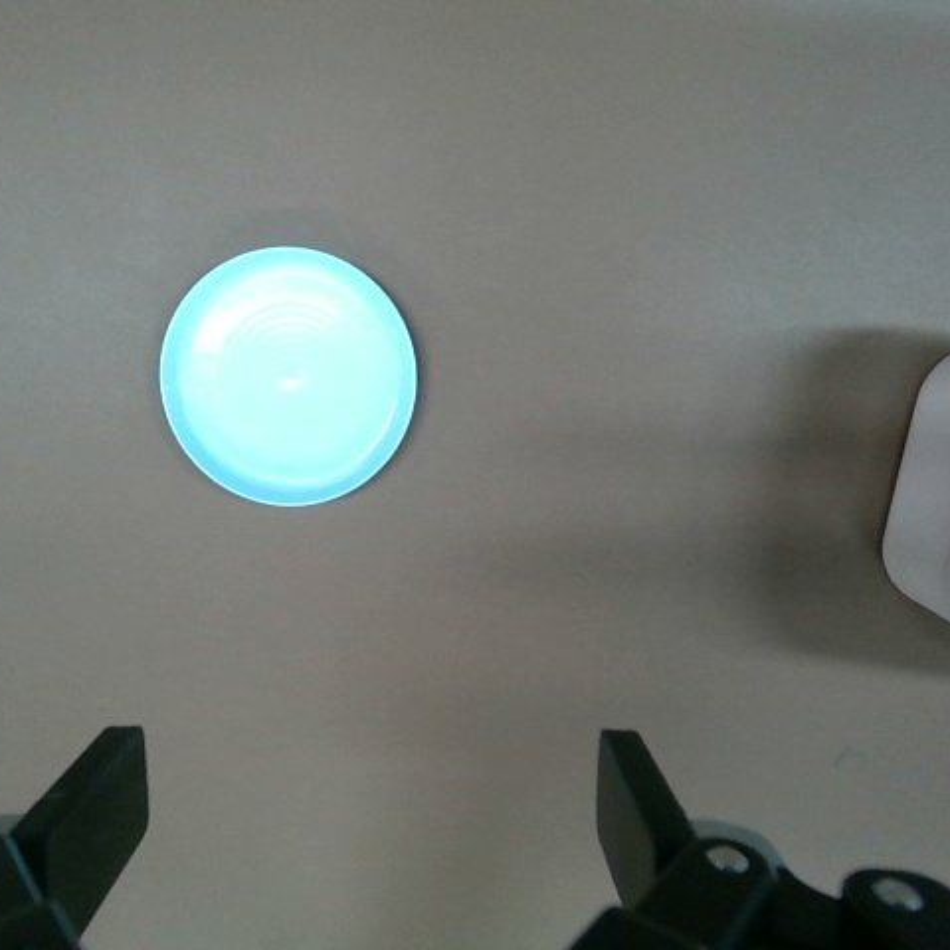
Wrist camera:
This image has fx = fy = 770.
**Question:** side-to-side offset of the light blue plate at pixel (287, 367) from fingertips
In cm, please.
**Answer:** left 8.7 centimeters

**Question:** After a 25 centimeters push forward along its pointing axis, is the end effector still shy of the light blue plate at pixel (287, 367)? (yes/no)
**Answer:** yes

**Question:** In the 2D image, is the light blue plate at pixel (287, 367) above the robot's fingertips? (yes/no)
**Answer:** yes

